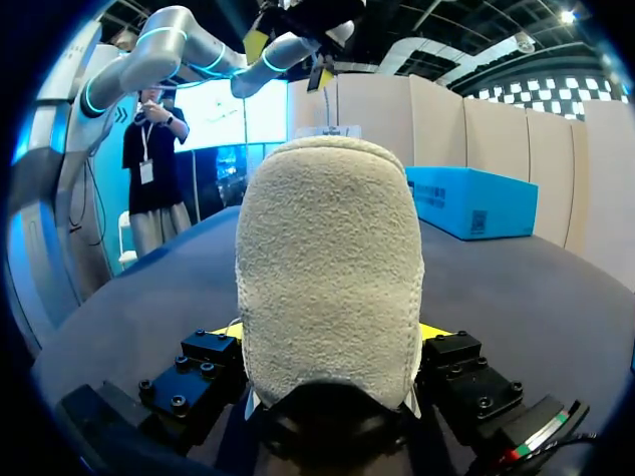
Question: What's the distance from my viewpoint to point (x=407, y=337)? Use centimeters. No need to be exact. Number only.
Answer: 6

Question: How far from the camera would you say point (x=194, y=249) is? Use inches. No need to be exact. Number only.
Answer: 14

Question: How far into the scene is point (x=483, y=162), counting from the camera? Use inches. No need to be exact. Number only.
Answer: 62

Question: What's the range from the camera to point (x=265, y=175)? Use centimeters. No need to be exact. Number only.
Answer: 7

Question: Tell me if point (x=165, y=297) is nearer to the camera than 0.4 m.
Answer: yes

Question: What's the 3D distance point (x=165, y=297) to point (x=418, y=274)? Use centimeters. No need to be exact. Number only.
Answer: 26

